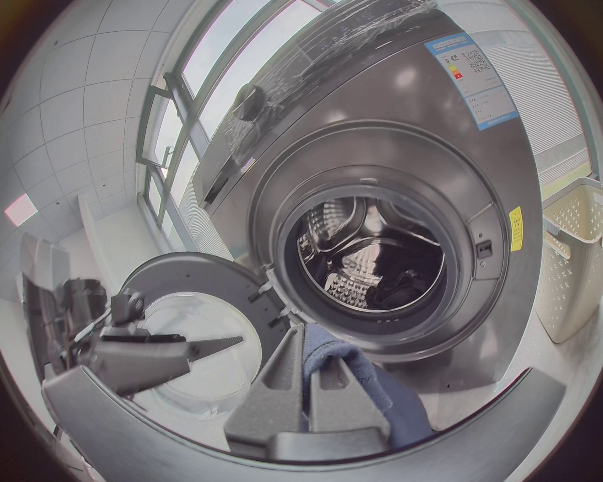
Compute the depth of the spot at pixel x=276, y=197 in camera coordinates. 10.4 inches
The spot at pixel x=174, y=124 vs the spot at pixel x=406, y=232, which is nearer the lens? The spot at pixel x=406, y=232
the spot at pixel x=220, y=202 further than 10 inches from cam Yes
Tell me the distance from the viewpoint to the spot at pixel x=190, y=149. 56.0 inches
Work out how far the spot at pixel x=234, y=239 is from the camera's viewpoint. 14.6 inches
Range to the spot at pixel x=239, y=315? 12.4 inches
